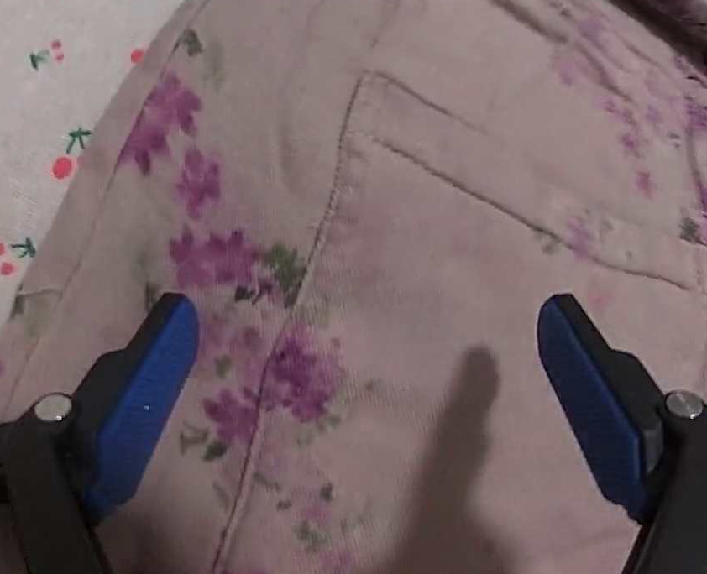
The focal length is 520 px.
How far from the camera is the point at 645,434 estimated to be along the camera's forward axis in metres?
0.07

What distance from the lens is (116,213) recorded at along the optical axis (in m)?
0.10

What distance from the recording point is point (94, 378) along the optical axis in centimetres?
7.8

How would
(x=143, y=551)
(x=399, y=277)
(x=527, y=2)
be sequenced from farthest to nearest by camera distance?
(x=527, y=2)
(x=399, y=277)
(x=143, y=551)

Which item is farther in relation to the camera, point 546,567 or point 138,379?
point 546,567

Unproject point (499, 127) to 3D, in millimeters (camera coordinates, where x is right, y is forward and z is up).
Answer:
(43, 143, 46)

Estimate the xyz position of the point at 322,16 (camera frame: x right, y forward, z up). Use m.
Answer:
(-0.009, 0.127, 0.073)

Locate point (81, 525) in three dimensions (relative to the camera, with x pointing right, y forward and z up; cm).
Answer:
(-3.3, 5.3, -3.2)

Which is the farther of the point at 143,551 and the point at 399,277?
the point at 399,277

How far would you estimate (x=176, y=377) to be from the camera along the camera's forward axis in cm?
9.5

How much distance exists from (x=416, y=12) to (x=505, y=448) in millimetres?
128

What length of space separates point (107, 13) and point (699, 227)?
0.764ft

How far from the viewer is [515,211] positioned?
139mm

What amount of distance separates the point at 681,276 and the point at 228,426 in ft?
0.53

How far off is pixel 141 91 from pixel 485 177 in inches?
3.69

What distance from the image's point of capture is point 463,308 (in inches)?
4.98

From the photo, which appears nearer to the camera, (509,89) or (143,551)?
(143,551)

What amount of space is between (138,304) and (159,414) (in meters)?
0.03

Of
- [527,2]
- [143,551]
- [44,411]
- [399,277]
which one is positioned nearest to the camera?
[44,411]

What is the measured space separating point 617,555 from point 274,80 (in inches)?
6.53

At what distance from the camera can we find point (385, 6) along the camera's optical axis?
0.447 feet

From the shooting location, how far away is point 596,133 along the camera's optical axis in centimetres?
16.0

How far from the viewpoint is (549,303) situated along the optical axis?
0.10 m
